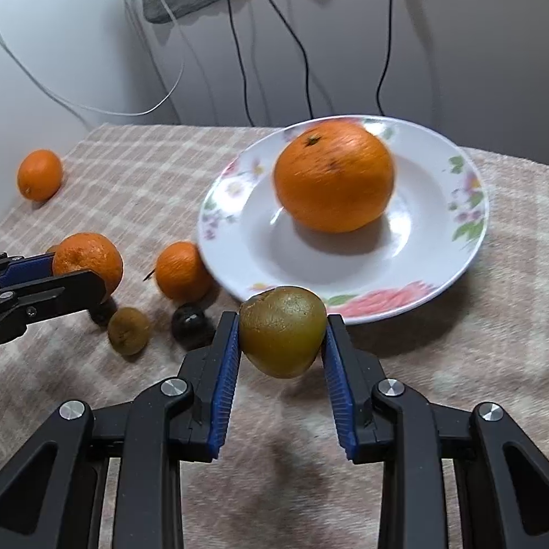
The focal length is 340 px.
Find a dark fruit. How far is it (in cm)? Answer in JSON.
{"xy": [191, 328], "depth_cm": 17.6}
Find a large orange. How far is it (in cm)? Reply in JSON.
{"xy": [334, 174], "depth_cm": 17.1}
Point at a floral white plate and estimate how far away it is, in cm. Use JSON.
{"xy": [380, 271], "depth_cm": 18.3}
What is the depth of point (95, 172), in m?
0.374
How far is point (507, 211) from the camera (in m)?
0.196
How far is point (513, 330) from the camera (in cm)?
14.4
